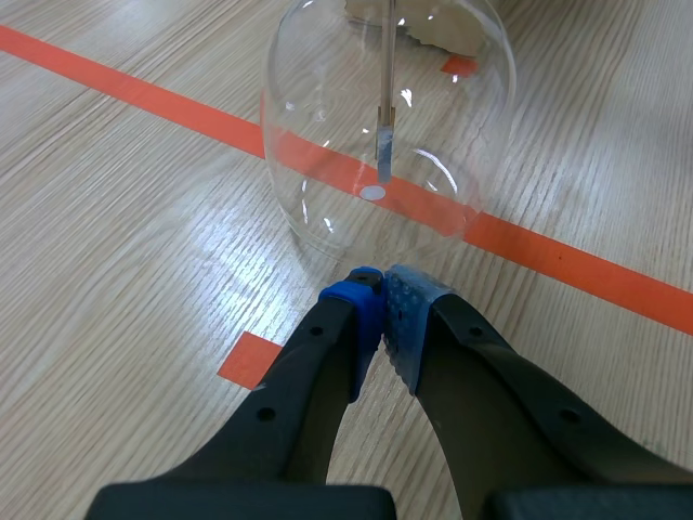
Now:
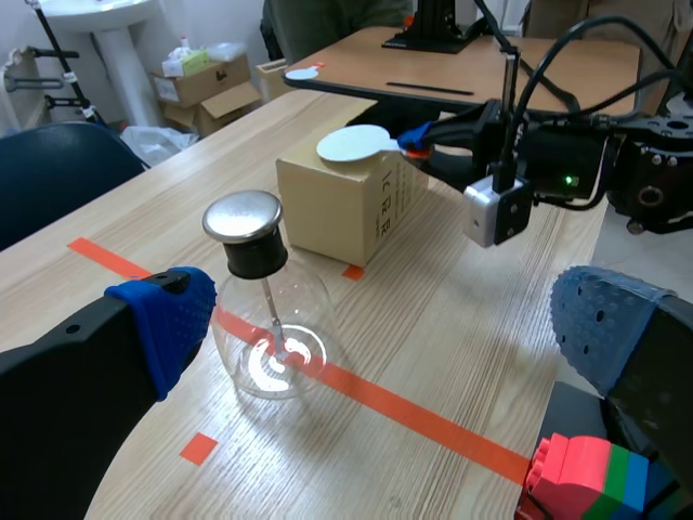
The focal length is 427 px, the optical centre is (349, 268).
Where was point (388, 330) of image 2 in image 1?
[548, 151]
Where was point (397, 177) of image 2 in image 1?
out of view
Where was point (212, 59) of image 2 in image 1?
out of view
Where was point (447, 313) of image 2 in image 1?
[640, 123]
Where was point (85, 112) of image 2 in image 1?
out of view
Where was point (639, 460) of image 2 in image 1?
out of view
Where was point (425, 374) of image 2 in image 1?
[634, 220]
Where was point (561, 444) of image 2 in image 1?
out of view
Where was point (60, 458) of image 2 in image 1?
on the gripper
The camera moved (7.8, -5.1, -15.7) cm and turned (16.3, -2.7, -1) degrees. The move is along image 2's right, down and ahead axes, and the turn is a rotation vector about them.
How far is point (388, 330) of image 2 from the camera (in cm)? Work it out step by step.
In image 1: (548, 151)
Lens distortion: small
With the camera's turn undone = (548, 151) rotated by (-16.3, 2.7, 1) degrees = (567, 278)
Parallax in x = 567 - 388 = 179 px
Pixels from centre = 567 - 349 = 218 px
Depth = (focal length · move right - pixels from centre · move ahead) / parallax = (427 · 7.8 - 218 · (-15.7)) / 179 = (3330.6 - (-3422.6)) / 179 = 6753.2 / 179 = 37.7 cm
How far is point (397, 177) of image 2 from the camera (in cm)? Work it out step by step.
In image 1: out of view, so can't triangulate
Estimated depth ≈ 43.9 cm
